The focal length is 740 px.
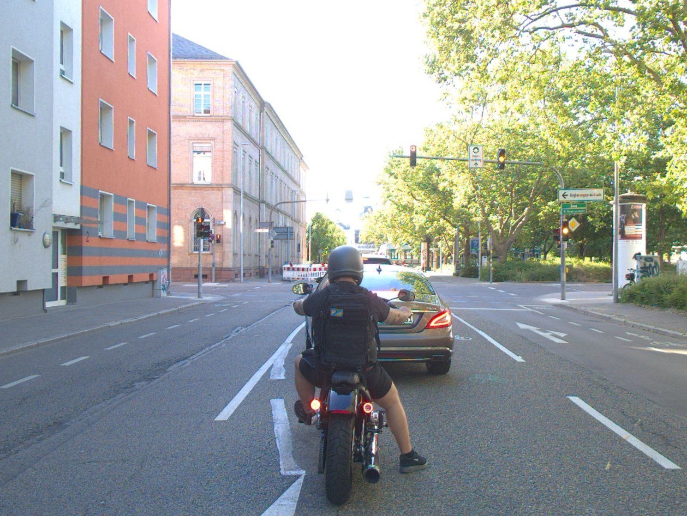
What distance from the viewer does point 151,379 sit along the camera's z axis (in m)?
10.0

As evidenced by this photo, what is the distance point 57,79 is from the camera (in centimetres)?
2061

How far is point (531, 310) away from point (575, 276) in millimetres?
29221

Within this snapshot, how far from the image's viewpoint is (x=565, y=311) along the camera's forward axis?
24.1 meters

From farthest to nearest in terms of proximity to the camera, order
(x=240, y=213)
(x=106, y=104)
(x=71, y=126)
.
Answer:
(x=240, y=213)
(x=106, y=104)
(x=71, y=126)

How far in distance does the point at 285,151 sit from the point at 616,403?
70.3 meters

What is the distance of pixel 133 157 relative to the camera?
27159 mm

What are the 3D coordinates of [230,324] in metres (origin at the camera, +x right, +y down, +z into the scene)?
(-2.76, 1.55, 18.43)

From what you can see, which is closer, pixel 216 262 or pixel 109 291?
pixel 109 291

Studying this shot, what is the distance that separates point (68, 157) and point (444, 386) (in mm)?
16104

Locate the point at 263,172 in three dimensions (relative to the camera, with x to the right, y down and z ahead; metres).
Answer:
(-6.50, -6.65, 61.01)

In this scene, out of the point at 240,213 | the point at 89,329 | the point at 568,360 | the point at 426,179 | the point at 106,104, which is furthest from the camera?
the point at 426,179

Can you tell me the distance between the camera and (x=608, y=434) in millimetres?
6598

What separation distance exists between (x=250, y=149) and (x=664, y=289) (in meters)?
38.6

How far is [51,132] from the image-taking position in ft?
65.9

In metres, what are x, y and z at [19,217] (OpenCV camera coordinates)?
(-7.68, -0.92, 18.15)

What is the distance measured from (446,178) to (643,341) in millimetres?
46317

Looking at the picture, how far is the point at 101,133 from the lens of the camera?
2476 cm

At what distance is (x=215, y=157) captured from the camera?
4869 centimetres

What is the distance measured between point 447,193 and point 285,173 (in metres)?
16.8

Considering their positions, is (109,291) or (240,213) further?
(240,213)

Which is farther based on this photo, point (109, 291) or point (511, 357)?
point (109, 291)

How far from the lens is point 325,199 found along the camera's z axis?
51990 mm
